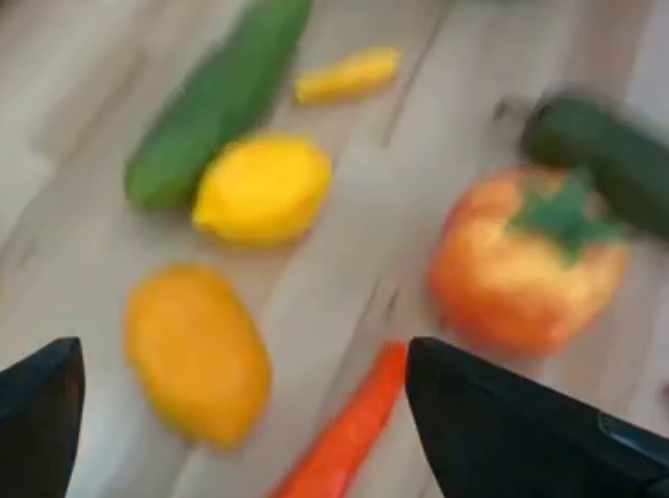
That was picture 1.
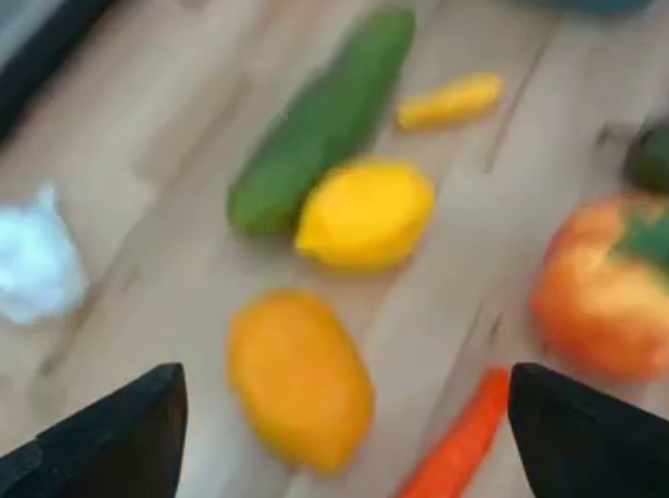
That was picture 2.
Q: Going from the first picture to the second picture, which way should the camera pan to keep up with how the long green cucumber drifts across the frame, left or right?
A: right
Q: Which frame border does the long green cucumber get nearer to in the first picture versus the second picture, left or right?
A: left
